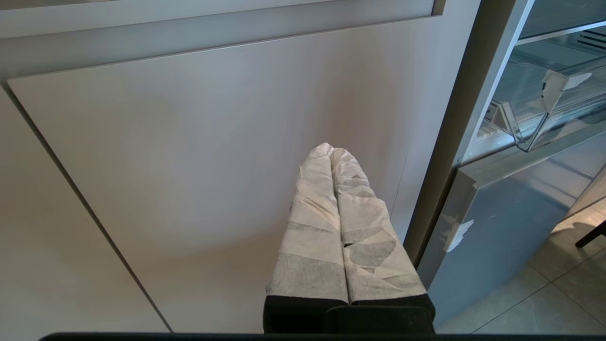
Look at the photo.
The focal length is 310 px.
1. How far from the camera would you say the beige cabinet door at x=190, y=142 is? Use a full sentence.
The distance between the camera and the beige cabinet door at x=190, y=142 comes out to 34.4 centimeters.
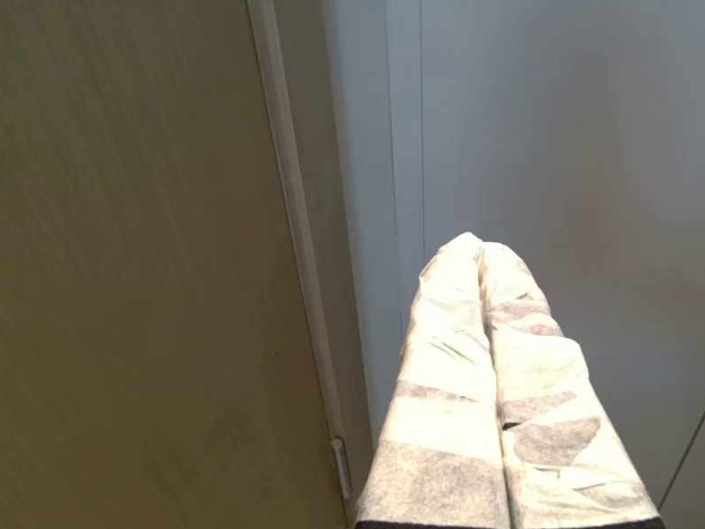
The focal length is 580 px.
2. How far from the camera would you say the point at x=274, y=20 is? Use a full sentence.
The distance between the camera and the point at x=274, y=20 comes out to 57.0 centimeters.
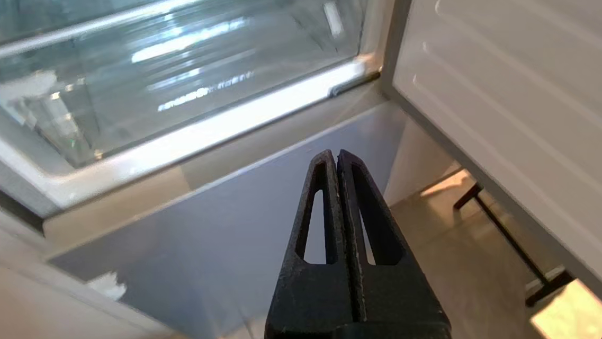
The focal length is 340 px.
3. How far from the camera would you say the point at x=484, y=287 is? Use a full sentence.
The distance between the camera and the point at x=484, y=287 comes out to 120.5 centimeters.
